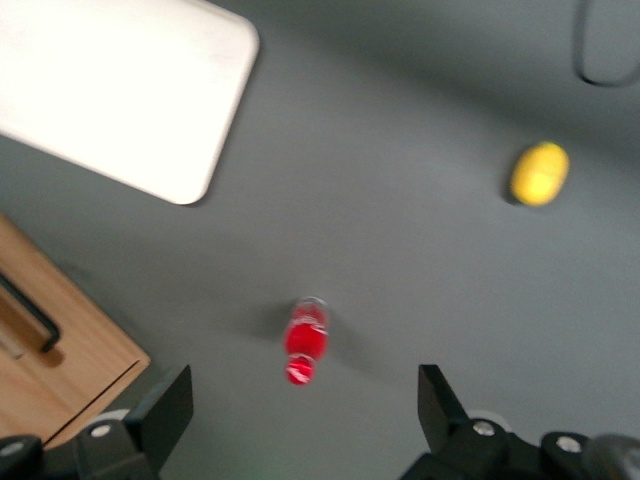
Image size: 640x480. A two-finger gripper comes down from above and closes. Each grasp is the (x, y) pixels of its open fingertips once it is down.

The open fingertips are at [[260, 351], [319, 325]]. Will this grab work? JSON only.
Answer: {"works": false, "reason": "misses"}

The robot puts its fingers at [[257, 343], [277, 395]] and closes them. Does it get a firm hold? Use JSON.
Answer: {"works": false, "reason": "misses"}

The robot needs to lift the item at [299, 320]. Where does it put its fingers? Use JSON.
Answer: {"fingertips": [[274, 355], [327, 352]]}

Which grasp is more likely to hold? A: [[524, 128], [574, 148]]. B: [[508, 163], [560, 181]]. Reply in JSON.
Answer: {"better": "B", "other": "slips"}

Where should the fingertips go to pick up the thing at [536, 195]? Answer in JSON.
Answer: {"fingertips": [[505, 165], [562, 183]]}

